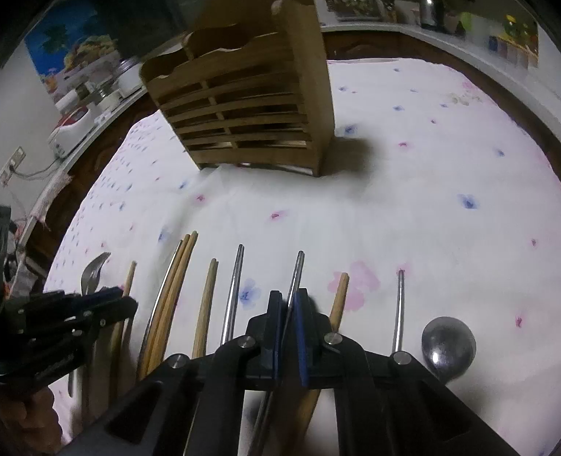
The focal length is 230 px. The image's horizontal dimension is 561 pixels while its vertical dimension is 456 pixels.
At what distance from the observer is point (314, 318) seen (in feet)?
0.299

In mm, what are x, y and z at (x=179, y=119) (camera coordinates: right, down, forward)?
(-94, -102, 178)

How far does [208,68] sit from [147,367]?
0.217 m

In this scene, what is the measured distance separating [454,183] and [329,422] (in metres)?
0.184

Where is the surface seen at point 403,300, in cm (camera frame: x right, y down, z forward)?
(6.7, 3.9, 10.5)

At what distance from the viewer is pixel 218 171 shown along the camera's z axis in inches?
8.47

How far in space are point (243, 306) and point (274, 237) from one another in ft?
0.166

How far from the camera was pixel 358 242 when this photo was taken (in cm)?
13.4

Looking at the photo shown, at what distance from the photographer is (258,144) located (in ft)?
0.596

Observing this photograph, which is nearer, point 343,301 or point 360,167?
point 343,301

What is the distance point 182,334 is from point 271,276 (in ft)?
0.240

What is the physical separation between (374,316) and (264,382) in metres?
0.072

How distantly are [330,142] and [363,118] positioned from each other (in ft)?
0.206

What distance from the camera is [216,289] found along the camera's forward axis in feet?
0.464

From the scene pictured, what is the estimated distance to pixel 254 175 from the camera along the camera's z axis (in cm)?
19.6

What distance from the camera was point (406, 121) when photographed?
0.194 meters

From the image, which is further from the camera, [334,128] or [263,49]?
[334,128]

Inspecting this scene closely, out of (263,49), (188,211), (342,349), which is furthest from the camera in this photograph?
(188,211)

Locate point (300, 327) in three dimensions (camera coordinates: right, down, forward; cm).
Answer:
(0.8, 4.1, 8.6)

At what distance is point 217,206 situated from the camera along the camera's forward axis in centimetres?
18.6

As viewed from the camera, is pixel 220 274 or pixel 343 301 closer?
pixel 343 301

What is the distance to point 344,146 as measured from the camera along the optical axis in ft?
0.624

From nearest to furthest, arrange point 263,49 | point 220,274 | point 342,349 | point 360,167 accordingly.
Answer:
point 342,349
point 263,49
point 220,274
point 360,167
